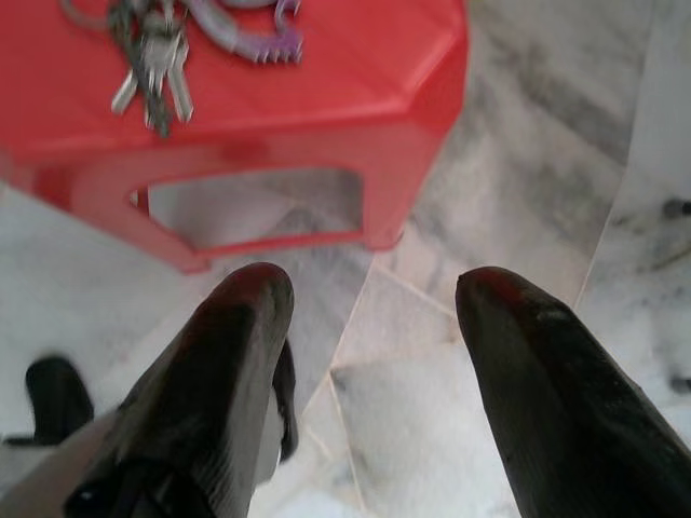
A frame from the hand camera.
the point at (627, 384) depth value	6.8 cm
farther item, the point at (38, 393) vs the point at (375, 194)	the point at (38, 393)
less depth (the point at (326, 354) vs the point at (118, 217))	the point at (118, 217)
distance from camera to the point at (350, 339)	64.2 cm
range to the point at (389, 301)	64.9 cm
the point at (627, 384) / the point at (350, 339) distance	58.5 cm
